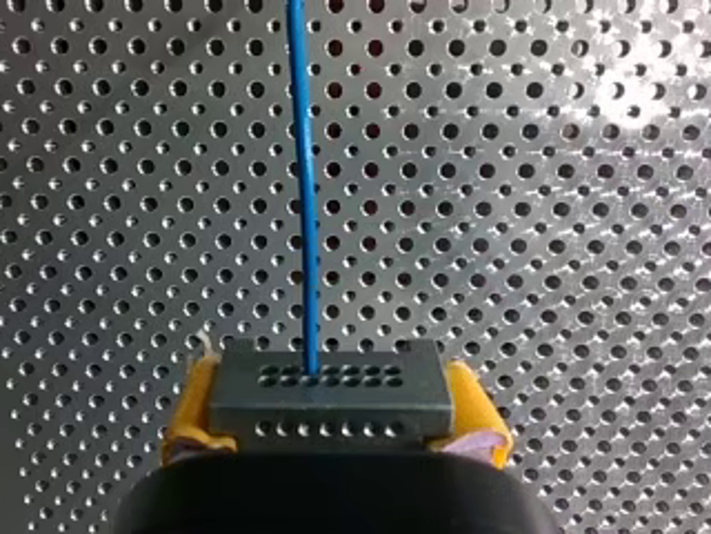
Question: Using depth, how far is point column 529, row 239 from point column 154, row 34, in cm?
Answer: 22.1

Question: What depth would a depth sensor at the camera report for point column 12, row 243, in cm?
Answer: 36.6

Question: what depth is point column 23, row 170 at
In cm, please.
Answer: 35.4

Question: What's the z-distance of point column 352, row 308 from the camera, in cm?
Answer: 37.6

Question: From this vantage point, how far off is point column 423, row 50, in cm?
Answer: 34.1

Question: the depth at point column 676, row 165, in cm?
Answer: 35.5

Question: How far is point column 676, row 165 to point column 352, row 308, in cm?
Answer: 18.3

